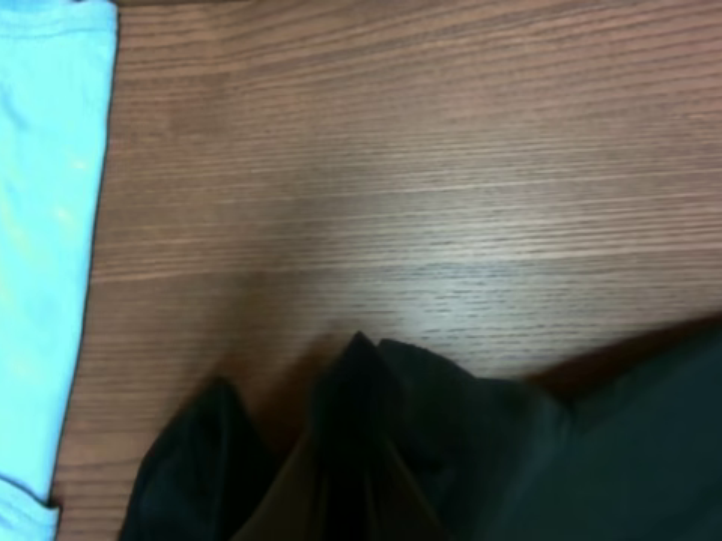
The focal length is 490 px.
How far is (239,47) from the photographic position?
0.290 meters

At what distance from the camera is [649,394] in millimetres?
269

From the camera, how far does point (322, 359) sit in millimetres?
277

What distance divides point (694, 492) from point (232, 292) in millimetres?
278

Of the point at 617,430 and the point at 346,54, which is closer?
the point at 617,430

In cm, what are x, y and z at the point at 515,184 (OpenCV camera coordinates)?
(8.9, -5.0, 28.5)

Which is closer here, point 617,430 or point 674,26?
point 617,430

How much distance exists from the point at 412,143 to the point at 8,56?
0.237 metres

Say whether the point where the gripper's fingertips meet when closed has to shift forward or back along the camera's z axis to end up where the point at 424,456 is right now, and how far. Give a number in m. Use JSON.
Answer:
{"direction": "forward", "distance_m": 0.167}

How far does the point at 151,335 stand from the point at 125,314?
0.020 meters

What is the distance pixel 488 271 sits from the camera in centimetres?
28.1

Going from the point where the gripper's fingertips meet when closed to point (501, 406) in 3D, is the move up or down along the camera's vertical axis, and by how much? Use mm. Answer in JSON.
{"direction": "down", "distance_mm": 39}

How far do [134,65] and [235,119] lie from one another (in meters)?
0.071

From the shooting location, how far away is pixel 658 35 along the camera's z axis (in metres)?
0.292

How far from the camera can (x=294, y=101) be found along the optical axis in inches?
11.34

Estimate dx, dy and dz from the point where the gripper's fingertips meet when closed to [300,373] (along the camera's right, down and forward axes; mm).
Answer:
(-31, 24, 181)

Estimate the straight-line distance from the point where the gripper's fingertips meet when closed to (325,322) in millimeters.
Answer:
184

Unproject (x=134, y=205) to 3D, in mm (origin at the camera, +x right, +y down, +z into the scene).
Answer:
(-133, -38, 283)

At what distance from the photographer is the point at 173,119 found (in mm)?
287

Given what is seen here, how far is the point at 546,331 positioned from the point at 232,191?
0.198 meters

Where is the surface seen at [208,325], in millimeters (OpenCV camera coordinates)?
(-88, 31, 278)

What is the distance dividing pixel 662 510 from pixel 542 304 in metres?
0.128

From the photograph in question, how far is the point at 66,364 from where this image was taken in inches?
10.72

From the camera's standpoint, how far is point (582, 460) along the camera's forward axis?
0.879ft
